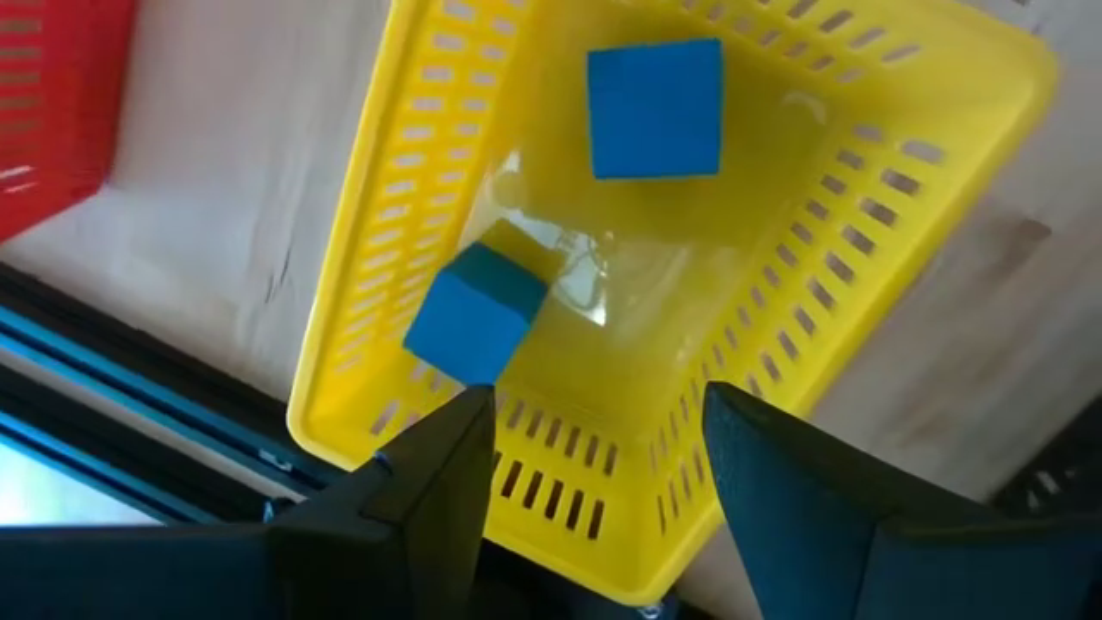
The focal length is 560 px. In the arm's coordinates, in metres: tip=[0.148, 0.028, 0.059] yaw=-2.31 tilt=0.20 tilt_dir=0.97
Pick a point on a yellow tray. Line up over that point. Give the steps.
Yellow tray: at (729, 276)
Going straight down, the gripper lands at: (634, 287)
Offset right in the picture ≈ 0.029 m
Offset up in the picture ≈ 0.006 m
Picture right, in the arm's axes = (cos(yaw), sin(yaw)) = (cos(-2.31), sin(-2.31)) = (-0.674, -0.739)
Picture up, in the arm's axes = (-sin(yaw), cos(yaw)) = (0.739, -0.674)
Move = offset right · picture right + offset up · picture up = 0.029 · (-0.674, -0.739) + 0.006 · (0.739, -0.674) = (-0.015, -0.025) m
New position = tip + move = (0.148, 0.028) + (-0.015, -0.025) = (0.133, 0.003) m
Length of the move = √((-0.015)² + (-0.025)²) = 0.029 m
Already lined up (within 0.02 m)? 0.029 ≥ 0.02, so no
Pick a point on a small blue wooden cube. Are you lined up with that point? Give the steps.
Small blue wooden cube: at (656, 83)
Going straight down, the gripper lands at: (634, 287)
Offset right in the picture ≈ 0.006 m
Offset up in the picture ≈ 0.061 m
Picture right, in the arm's axes = (cos(yaw), sin(yaw)) = (cos(-2.31), sin(-2.31)) = (-0.674, -0.739)
Picture up, in the arm's axes = (-sin(yaw), cos(yaw)) = (0.739, -0.674)
Move = offset right · picture right + offset up · picture up = 0.006 · (-0.674, -0.739) + 0.061 · (0.739, -0.674) = (0.041, -0.046) m
New position = tip + move = (0.148, 0.028) + (0.041, -0.046) = (0.189, -0.018) m
Length of the move = √(0.041² + (-0.046)²) = 0.062 m
Lined up (within 0.02 m)? 0.062 ≥ 0.02, so no
